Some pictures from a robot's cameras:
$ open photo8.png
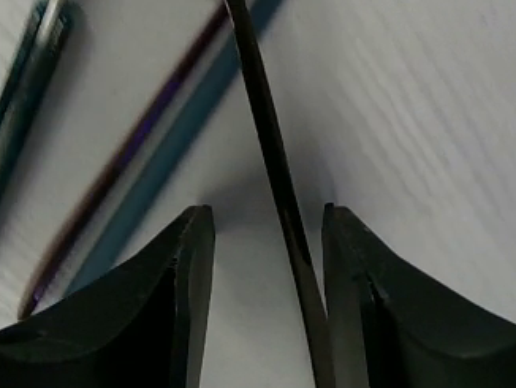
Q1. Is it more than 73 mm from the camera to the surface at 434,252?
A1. yes

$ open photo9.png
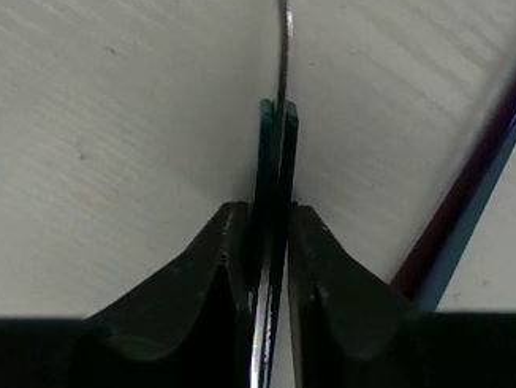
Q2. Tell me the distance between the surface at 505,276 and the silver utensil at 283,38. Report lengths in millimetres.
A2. 84

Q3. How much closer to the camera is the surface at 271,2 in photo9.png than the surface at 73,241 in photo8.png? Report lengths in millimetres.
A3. 22

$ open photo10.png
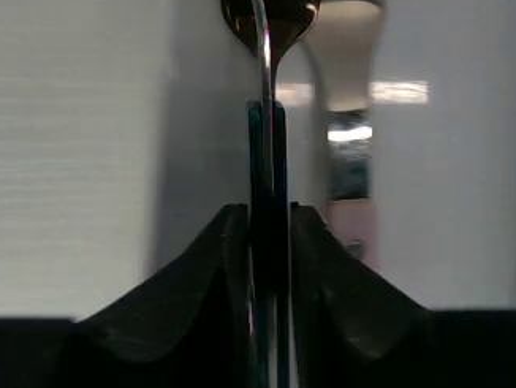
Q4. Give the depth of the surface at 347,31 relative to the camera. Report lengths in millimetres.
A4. 154

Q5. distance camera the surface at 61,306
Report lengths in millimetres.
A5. 163

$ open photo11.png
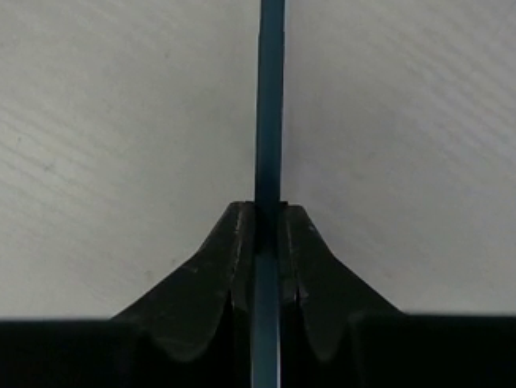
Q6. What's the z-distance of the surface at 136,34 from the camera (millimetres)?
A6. 146

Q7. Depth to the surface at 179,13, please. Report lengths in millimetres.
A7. 144

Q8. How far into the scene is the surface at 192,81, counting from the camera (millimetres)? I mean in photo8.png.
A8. 135

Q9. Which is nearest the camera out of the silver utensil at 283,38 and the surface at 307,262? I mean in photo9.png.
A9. surface at 307,262

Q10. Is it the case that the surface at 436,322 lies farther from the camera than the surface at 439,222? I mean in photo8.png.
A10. no

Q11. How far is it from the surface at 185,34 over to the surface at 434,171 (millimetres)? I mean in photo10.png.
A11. 75

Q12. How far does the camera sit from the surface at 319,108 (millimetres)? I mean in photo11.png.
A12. 155

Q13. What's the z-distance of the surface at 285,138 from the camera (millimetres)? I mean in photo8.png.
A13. 142

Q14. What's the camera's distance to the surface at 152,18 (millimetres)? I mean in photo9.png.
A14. 131

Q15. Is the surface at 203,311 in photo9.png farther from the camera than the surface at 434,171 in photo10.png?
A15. no

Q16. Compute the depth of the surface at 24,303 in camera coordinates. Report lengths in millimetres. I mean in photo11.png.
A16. 175

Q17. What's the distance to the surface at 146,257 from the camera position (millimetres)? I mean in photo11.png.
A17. 170

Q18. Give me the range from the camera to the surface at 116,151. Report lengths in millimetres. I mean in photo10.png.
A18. 156

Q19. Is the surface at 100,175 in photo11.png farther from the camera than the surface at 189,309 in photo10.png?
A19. yes

